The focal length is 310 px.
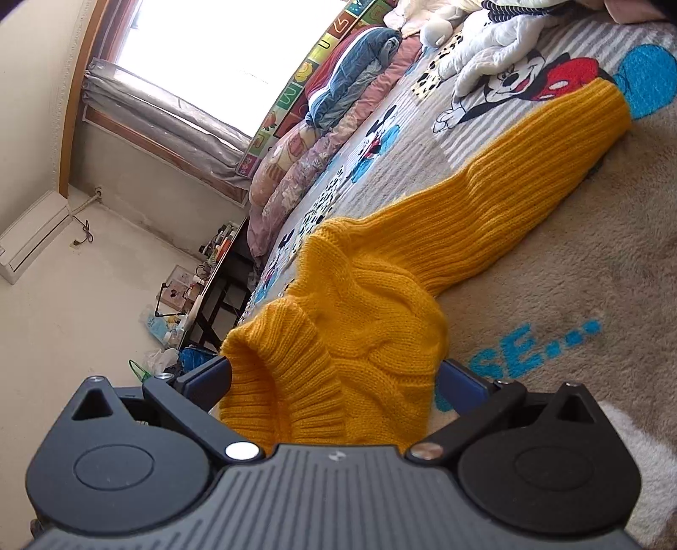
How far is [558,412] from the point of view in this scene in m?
0.06

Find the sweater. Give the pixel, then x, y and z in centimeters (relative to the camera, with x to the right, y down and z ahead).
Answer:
(360, 338), at (1.2, 2.5, 15.2)

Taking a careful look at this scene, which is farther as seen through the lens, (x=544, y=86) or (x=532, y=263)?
(x=544, y=86)

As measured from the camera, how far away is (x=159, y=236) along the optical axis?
239.5 centimetres

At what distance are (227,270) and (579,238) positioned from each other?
2604 millimetres

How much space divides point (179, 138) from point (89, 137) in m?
1.01

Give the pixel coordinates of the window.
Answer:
(177, 64)

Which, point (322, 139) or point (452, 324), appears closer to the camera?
point (452, 324)

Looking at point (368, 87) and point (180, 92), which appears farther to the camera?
point (180, 92)

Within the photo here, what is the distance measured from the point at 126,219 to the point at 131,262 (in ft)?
1.54

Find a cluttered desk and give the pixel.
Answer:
[219, 271]

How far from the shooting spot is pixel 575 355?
123mm

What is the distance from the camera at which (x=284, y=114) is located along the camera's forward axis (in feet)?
5.27

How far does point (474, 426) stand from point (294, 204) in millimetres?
1499

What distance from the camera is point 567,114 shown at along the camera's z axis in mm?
136

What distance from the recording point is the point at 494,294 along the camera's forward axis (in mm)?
196

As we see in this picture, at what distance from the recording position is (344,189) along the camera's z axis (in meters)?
0.77

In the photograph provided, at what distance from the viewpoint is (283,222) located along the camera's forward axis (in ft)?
5.14

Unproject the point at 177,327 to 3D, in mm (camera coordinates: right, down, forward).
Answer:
(-965, 253, 1755)

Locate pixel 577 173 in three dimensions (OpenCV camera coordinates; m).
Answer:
(0.157, -0.073, 0.150)
